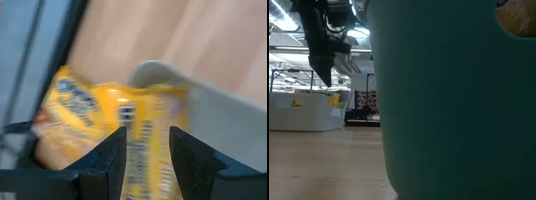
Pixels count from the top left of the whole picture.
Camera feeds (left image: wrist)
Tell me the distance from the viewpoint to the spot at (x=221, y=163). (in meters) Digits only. 0.064
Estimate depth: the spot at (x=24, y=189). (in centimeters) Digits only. 3.6
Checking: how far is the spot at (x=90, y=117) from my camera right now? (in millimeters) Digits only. 241
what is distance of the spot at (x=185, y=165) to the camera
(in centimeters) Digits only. 8.0
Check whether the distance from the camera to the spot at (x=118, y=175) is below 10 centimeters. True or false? True
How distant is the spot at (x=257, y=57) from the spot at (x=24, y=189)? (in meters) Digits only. 0.233
